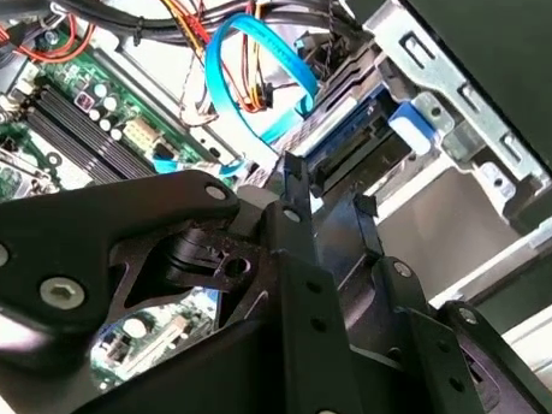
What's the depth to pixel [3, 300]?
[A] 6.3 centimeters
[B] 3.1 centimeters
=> [A]
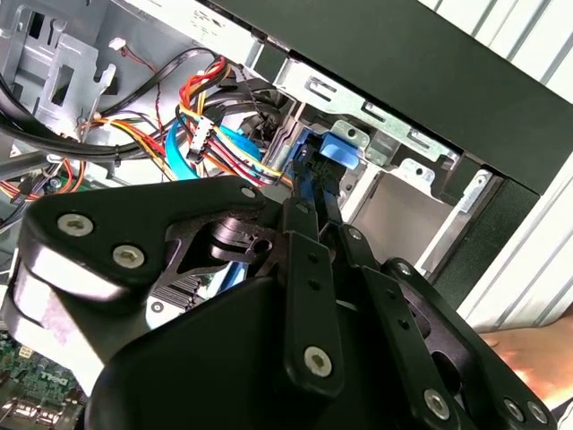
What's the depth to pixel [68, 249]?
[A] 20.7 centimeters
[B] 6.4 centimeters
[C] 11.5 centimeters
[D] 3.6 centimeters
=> [B]
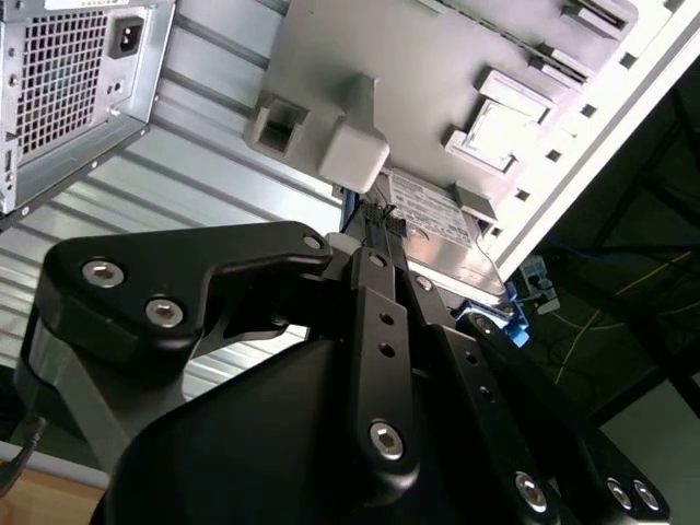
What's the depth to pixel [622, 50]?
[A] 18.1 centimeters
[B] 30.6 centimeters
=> [B]
